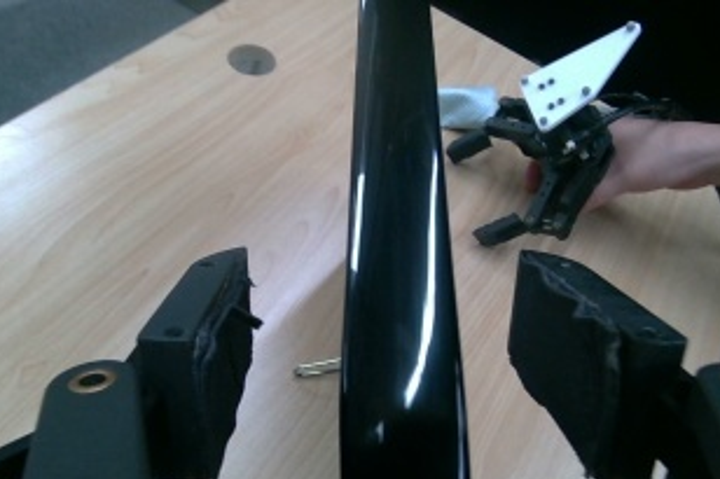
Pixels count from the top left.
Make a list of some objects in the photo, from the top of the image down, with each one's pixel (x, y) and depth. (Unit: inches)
1. white cloth: [461, 108], 19.6 in
2. small metal screw: [321, 368], 14.2 in

